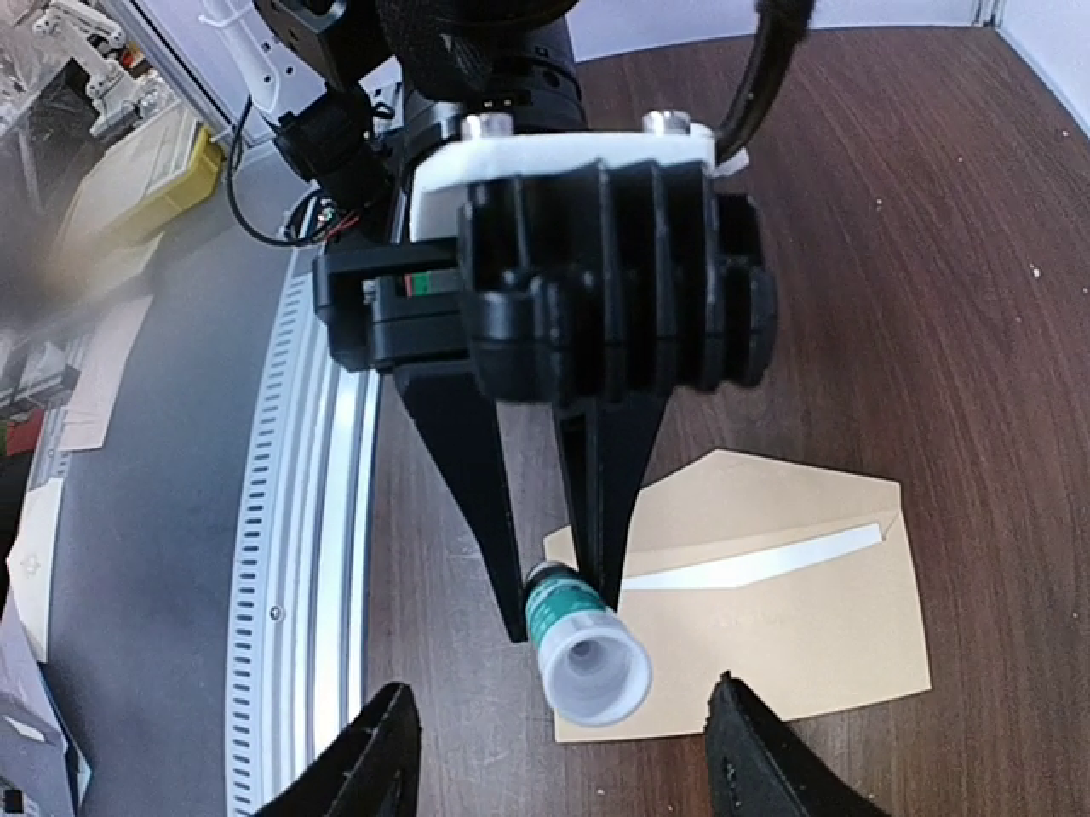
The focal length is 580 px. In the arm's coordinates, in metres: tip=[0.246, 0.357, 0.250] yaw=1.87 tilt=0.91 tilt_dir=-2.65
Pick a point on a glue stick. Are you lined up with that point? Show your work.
Glue stick: at (596, 668)
Going straight down, the gripper lands at: (570, 712)
Error right in the image ≈ 0.005 m
Error up in the image ≈ 0.009 m
Image right, in the arm's axes = (cos(yaw), sin(yaw)) = (cos(1.87), sin(1.87)) = (-0.295, 0.956)
Image up, in the arm's axes = (-sin(yaw), cos(yaw)) = (-0.956, -0.295)
Move = error right · image right + error up · image up = 0.005 · (-0.295, 0.956) + 0.009 · (-0.956, -0.295) = (-0.010, 0.002) m
Goal = tip + move = (0.246, 0.357) + (-0.010, 0.002) = (0.236, 0.359) m
Distance to move = √((-0.010)² + 0.002²) = 0.010 m
Lined up (within 0.02 m)? 0.010 < 0.02, so yes
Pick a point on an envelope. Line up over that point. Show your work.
Envelope: at (820, 630)
Going straight down, the gripper lands at: (570, 712)
Error right in the image ≈ 0.091 m
Error up in the image ≈ 0.022 m
Image right, in the arm's axes = (cos(yaw), sin(yaw)) = (cos(1.87), sin(1.87)) = (-0.295, 0.956)
Image up, in the arm's axes = (-sin(yaw), cos(yaw)) = (-0.956, -0.295)
Move = error right · image right + error up · image up = 0.091 · (-0.295, 0.956) + 0.022 · (-0.956, -0.295) = (-0.048, 0.081) m
Goal = tip + move = (0.246, 0.357) + (-0.048, 0.081) = (0.198, 0.438) m
Distance to move = √((-0.048)² + 0.081²) = 0.094 m
Lined up to begin with (within 0.02 m)? 0.094 ≥ 0.02, so no
